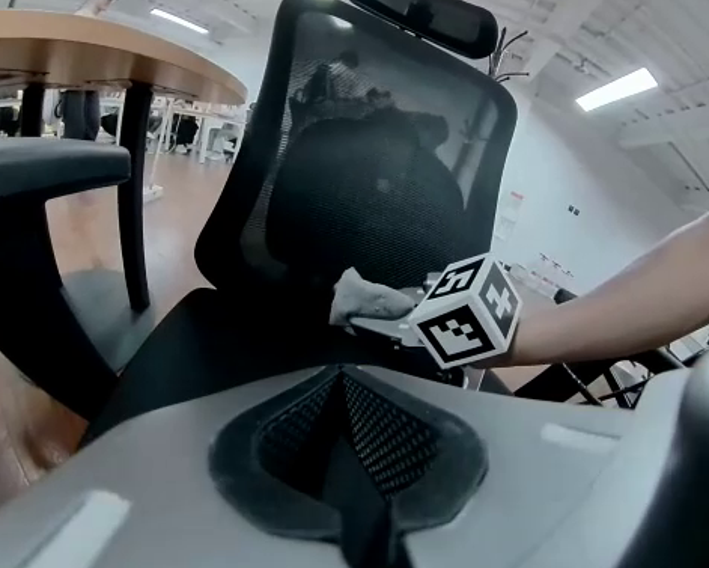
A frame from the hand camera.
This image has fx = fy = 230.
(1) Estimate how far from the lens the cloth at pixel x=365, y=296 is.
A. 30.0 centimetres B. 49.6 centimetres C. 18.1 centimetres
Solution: A
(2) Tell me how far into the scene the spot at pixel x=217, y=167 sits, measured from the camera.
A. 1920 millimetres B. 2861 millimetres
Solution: B
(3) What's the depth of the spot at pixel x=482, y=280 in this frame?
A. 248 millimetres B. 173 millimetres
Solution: B
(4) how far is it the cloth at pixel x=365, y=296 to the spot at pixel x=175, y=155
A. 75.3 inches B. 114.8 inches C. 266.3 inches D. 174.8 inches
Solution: D
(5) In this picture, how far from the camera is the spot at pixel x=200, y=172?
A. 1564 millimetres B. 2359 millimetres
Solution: B
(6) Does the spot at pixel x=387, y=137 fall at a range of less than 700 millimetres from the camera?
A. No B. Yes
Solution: B
